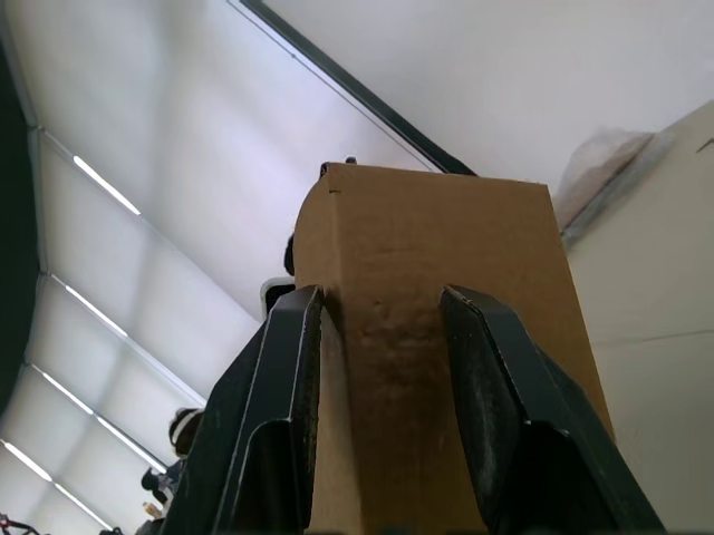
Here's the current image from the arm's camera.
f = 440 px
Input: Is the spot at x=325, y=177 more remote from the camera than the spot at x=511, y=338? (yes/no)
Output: Yes
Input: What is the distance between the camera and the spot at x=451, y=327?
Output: Roughly 3.5 inches
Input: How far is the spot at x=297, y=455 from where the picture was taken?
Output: Roughly 2.4 inches
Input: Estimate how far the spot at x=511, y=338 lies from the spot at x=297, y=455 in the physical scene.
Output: Roughly 1.5 inches
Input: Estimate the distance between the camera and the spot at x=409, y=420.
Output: Roughly 3.5 inches
